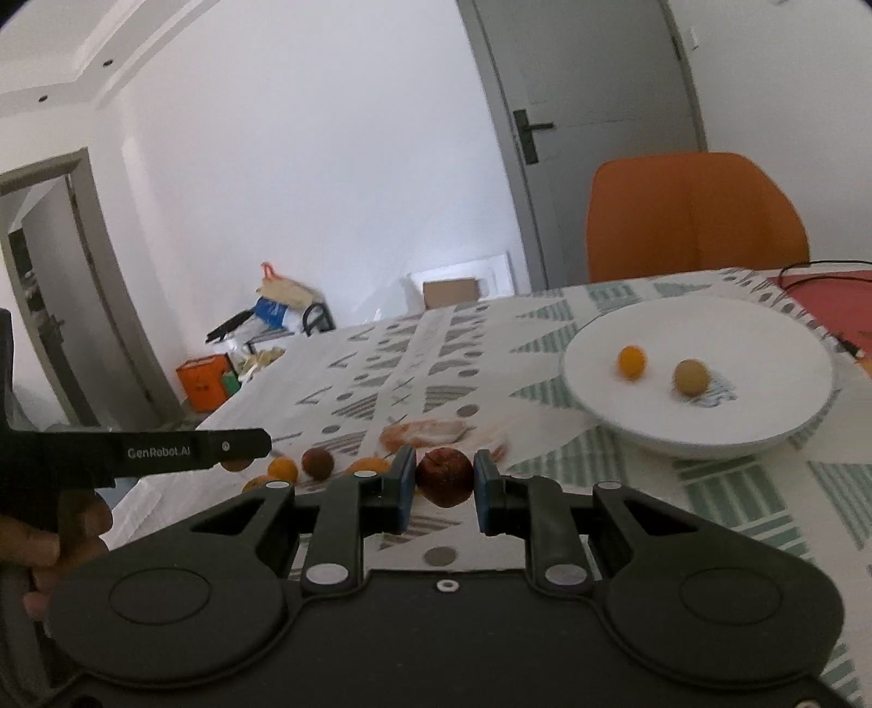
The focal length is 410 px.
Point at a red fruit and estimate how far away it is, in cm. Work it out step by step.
Pixel: (443, 475)
Endpoints: (432, 450), (459, 503)
Apparent span = √((459 − 432)² + (503 − 450)²) = 59 px
Real span ≈ 1.9 cm
Distance = focal length × real span / apparent span = 410 × 1.9 / 59 = 13.2 cm
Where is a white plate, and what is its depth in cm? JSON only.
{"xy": [773, 370], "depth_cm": 23.9}
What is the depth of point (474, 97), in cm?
143.9
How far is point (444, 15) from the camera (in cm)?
127.1
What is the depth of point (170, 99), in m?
1.60
